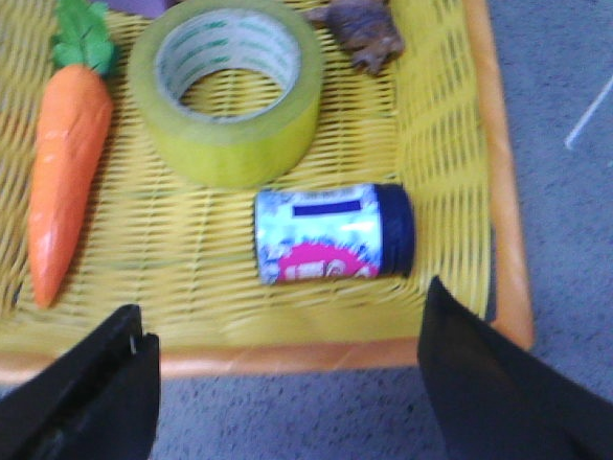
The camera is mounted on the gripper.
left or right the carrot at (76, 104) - Left.
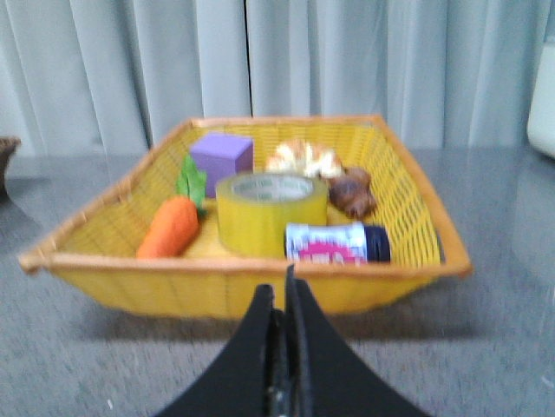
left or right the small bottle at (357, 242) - Right.
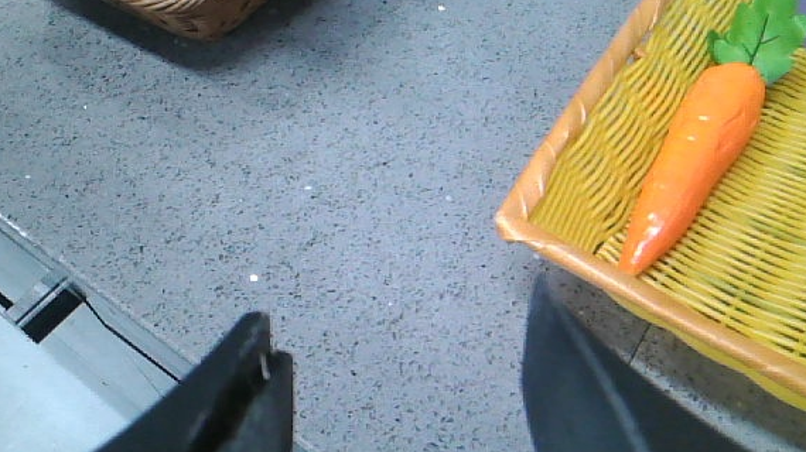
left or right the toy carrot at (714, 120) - Right.
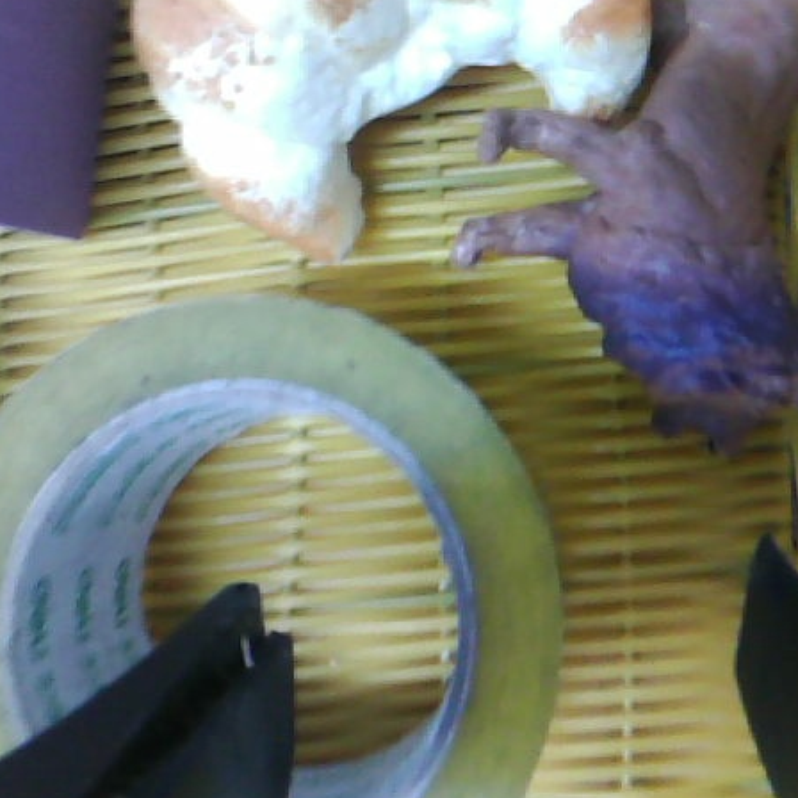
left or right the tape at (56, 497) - Left.
